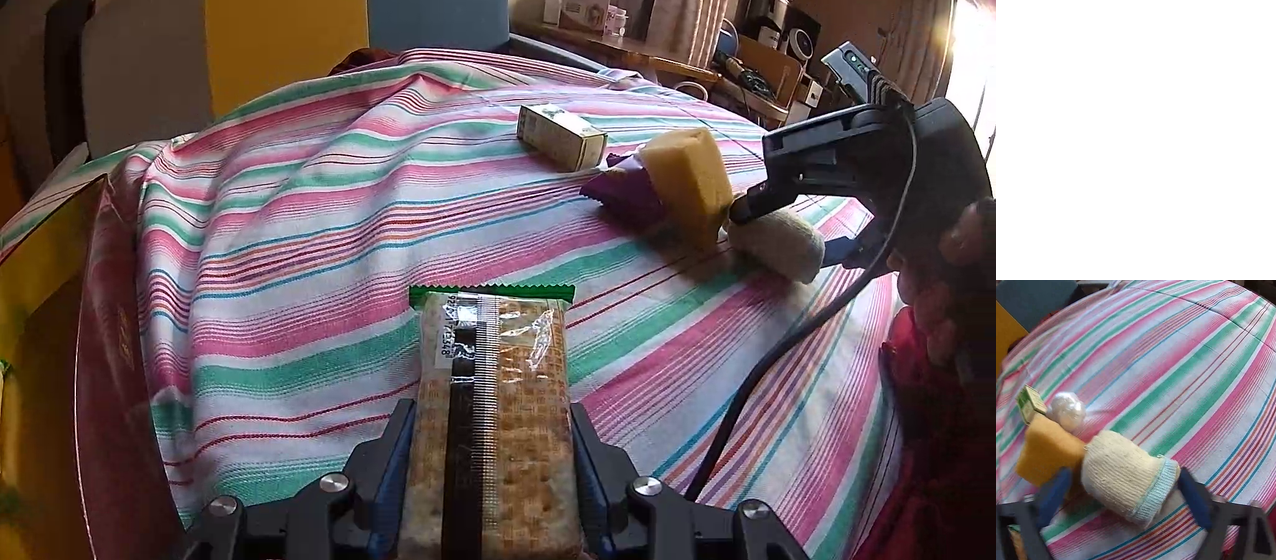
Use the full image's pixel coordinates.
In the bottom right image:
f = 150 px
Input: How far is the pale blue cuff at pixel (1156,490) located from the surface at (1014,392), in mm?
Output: Approx. 340 mm
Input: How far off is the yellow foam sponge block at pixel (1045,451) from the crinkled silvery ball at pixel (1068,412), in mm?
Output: Approx. 46 mm
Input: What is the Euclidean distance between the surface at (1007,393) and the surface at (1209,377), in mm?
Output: Approx. 386 mm
